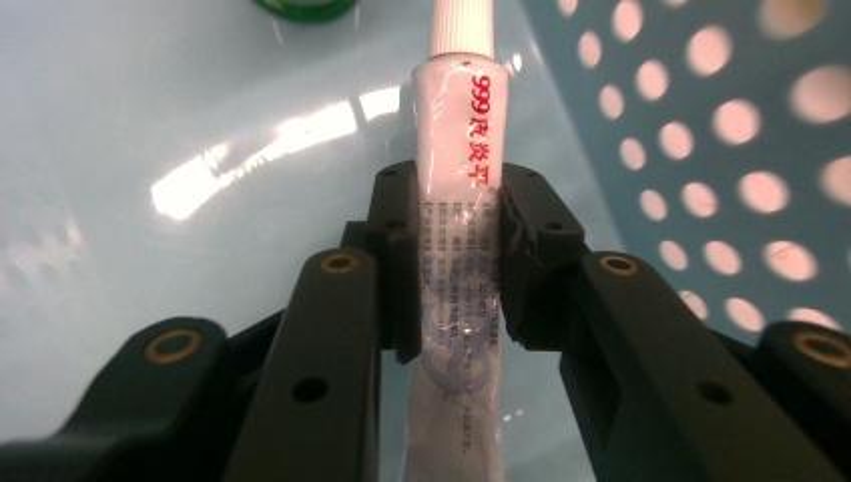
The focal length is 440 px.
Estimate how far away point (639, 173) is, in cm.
11.6
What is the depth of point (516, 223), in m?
0.087
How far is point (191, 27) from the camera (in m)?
0.120
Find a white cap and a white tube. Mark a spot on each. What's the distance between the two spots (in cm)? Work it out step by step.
White cap: at (462, 21), depth ≈ 8.5 cm
White tube: at (458, 81), depth ≈ 8.3 cm
Difference in the image plane ≈ 1.3 cm
Depth difference = 8.5 - 8.3 = 0.2 cm
Total distance = sqrt(difference in the image plane^2 + depth difference^2) = sqrt(1.3^2 + 0.2^2) = 1.3 cm
